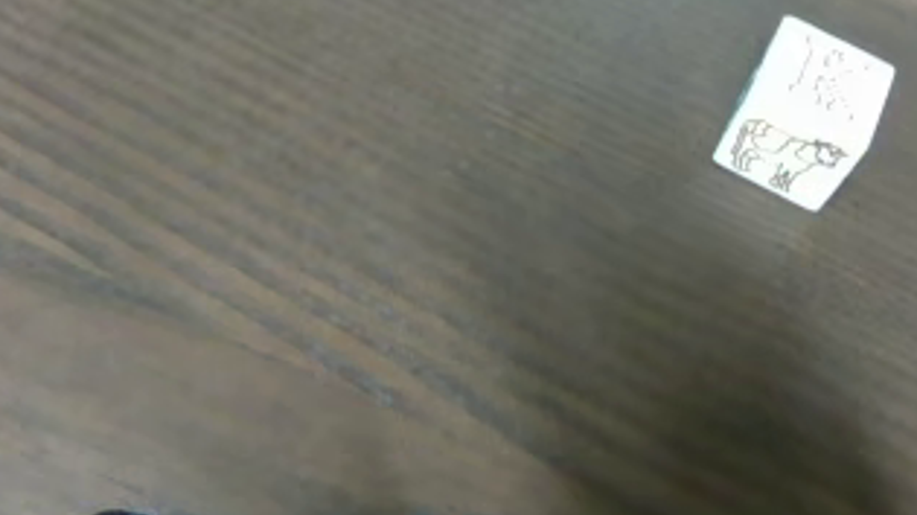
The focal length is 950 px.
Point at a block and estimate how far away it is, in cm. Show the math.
Location: (807, 112)
Endpoints: (771, 191), (843, 42)
Size in pixels = sqrt((843 - 771)^2 + (191 - 42)^2) = 165 px
Real size: about 4.0 cm
Depth = focal length * real size / size in pixels = 950 * 4.0 / 165 = 23.0 cm
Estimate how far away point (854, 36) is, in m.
0.278
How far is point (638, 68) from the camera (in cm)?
25.3
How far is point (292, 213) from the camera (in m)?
0.209
